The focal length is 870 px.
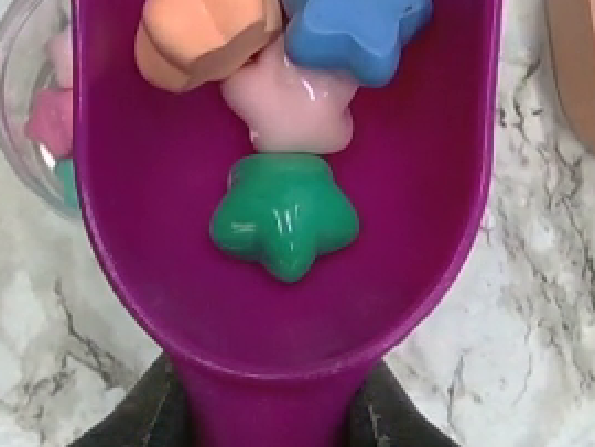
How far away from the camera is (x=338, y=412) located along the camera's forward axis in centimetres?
11.9

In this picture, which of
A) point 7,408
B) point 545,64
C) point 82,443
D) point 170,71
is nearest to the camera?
point 82,443

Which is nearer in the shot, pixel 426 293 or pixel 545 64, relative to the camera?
pixel 426 293

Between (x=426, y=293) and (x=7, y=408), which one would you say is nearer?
(x=426, y=293)

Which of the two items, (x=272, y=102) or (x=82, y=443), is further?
(x=272, y=102)

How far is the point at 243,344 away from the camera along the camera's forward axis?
0.121m

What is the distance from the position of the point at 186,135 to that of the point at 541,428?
0.224 metres

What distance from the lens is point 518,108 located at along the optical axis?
320 mm

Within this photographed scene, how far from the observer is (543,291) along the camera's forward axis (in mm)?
317

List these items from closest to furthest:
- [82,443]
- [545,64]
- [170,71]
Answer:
1. [82,443]
2. [170,71]
3. [545,64]

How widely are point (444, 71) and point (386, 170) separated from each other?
0.019 m

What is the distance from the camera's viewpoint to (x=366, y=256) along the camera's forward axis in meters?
0.135

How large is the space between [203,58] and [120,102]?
0.014 m

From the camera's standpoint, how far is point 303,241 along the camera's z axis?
0.136 m

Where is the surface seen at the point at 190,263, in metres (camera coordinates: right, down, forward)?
(-0.016, 0.006, 0.133)

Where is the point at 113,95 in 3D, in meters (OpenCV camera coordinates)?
(-0.027, -0.019, 0.128)

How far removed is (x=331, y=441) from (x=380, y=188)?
1.63 inches

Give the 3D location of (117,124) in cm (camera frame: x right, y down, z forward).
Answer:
(-2.7, -1.5, 12.9)

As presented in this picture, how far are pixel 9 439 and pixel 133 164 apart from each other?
19.6cm

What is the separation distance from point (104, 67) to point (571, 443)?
25.3 centimetres

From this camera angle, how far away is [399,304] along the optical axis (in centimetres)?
12.1

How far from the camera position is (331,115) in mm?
138

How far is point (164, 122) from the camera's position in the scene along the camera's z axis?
13.8 cm
